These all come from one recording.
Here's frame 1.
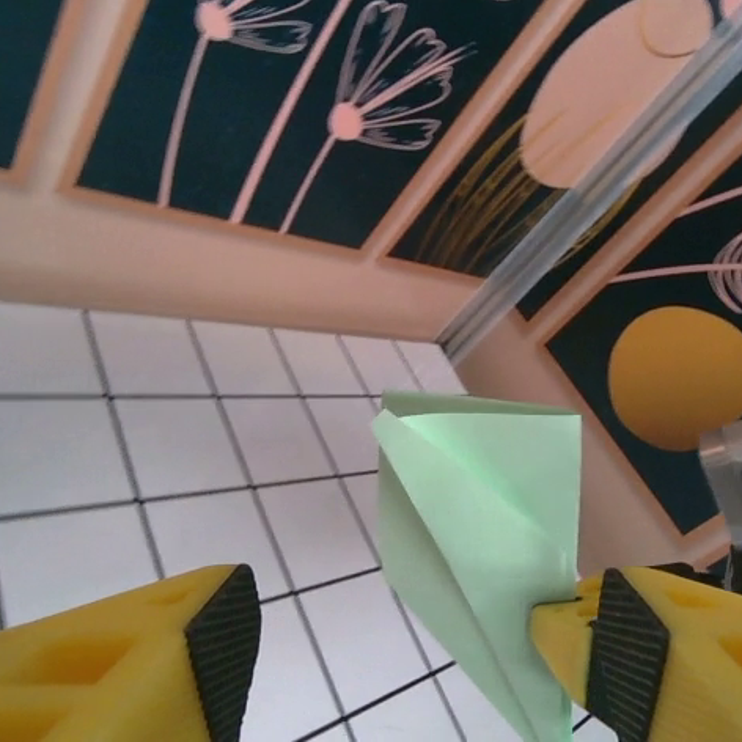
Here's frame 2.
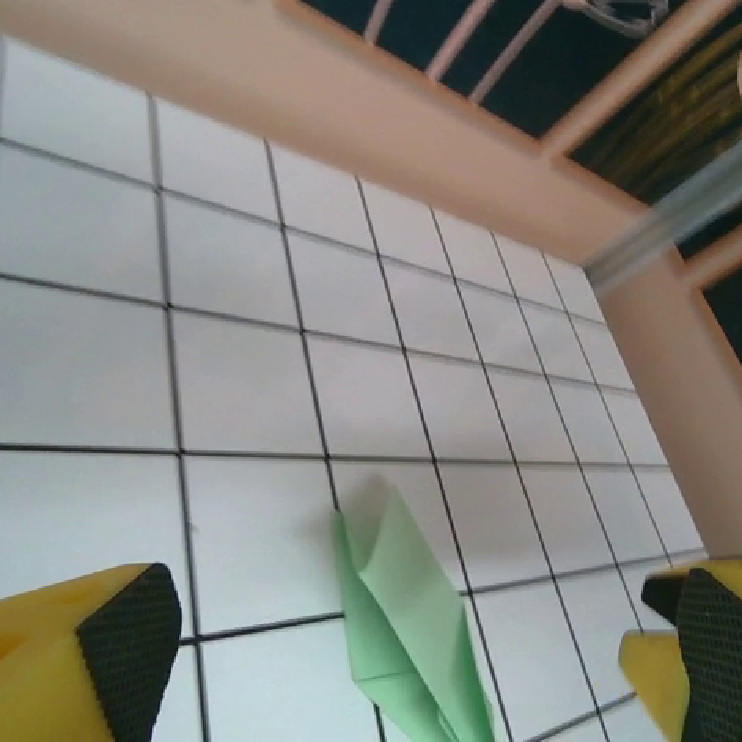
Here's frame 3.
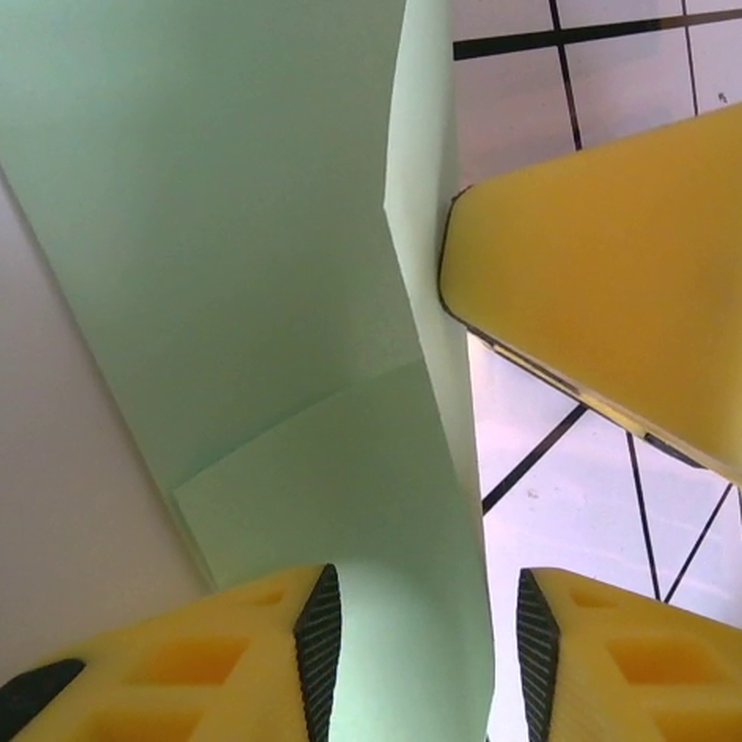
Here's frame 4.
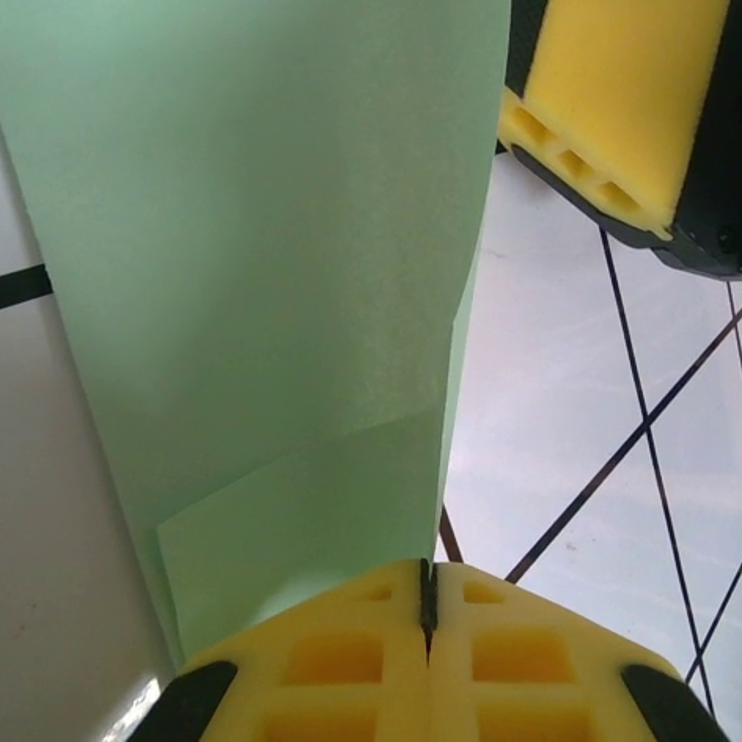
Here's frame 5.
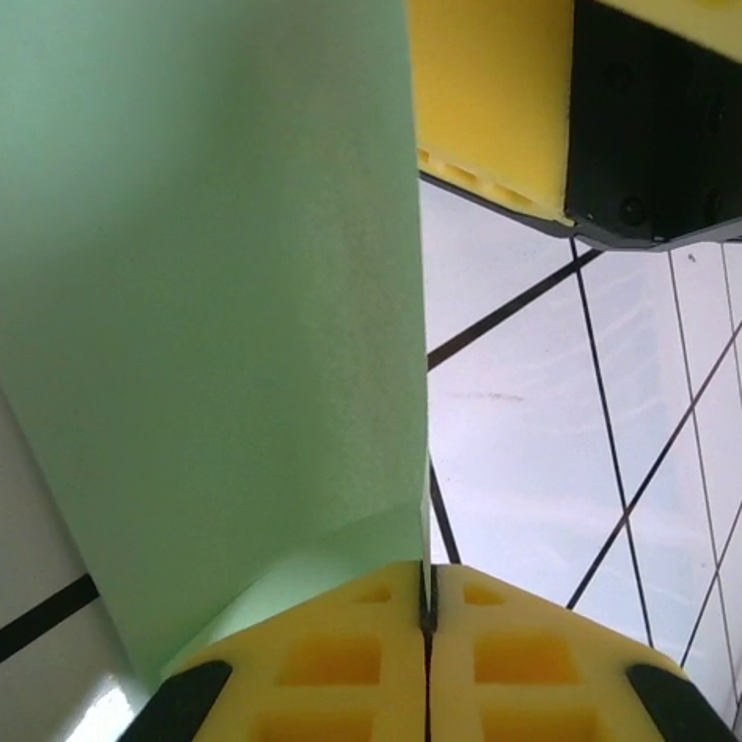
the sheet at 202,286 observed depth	97 millimeters
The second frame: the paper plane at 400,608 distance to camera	392 millimeters
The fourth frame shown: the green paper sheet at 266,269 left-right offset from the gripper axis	Left: 27 millimeters
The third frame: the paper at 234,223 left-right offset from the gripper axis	Left: 31 millimeters
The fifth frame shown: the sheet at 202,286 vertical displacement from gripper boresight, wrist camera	Up: 41 millimeters
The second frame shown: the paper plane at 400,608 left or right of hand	Left
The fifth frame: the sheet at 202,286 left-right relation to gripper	Left
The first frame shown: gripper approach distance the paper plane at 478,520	137 millimeters
